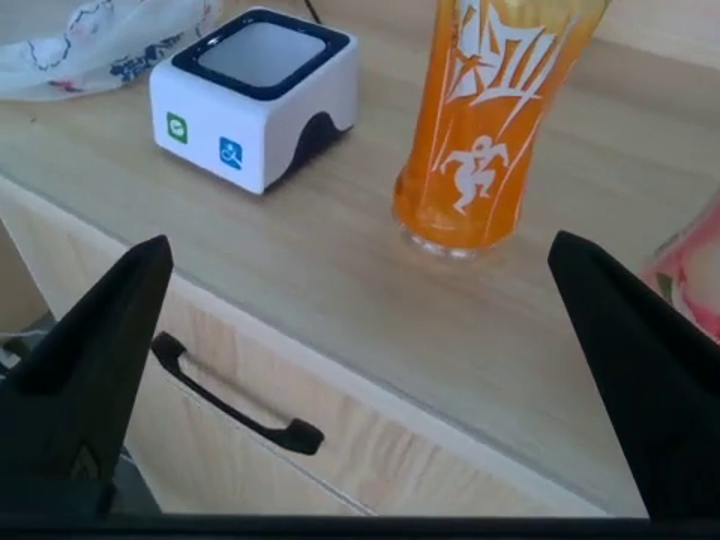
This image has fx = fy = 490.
Out of point column 233, row 188 and point column 546, row 135, which one is the farther away?
Answer: Point column 546, row 135
What's the depth of point column 170, row 155 in this frame, in centimetres? No need to be exact. Write numbers in words.
Answer: Thirty-three centimetres
How much more depth does point column 341, row 455 have than point column 422, row 465, in centimetres? No need to be exact. Write numbers in words.
Answer: Five centimetres
Please report the distance between the lens and point column 362, row 363. (Unit: centimetres) No need to be exact. Write numbers in words.
Answer: Twenty-three centimetres
